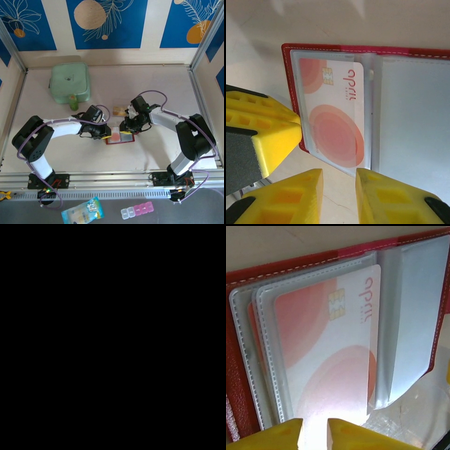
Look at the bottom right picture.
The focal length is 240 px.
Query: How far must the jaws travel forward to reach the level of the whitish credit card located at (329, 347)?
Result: Around 1.9 cm forward.
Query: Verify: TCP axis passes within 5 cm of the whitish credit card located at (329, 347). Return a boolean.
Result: true
